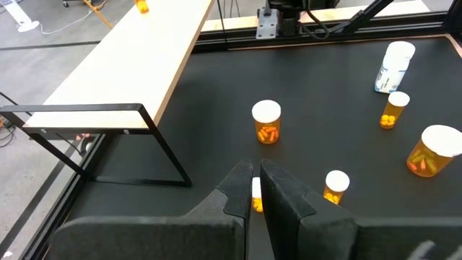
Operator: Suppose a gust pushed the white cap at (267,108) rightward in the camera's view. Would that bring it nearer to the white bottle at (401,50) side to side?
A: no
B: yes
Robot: B
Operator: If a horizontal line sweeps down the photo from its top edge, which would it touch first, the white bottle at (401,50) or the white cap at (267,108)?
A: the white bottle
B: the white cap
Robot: A
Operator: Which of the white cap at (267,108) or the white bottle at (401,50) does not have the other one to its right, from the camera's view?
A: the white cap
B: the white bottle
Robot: B
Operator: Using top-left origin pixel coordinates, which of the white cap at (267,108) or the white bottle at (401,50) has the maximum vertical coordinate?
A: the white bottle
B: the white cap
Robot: B
